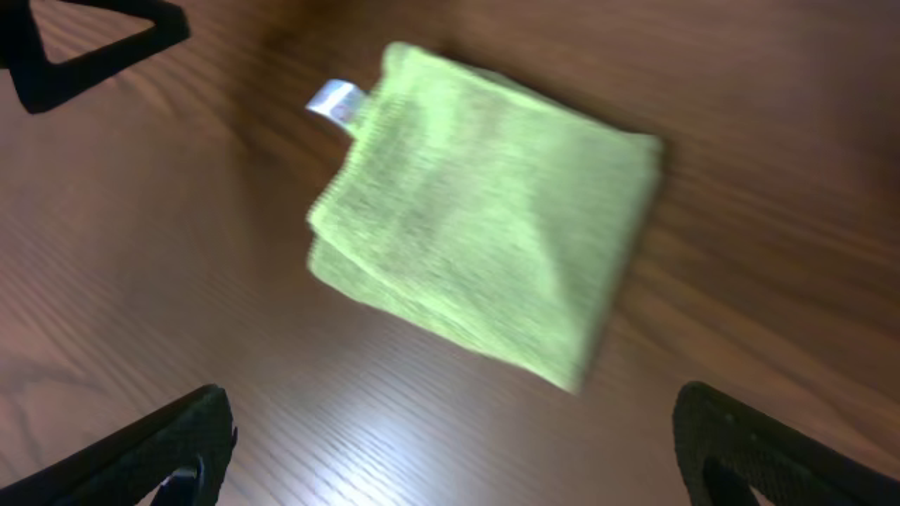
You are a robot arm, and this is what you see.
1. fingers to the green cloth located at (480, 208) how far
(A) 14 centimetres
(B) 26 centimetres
A
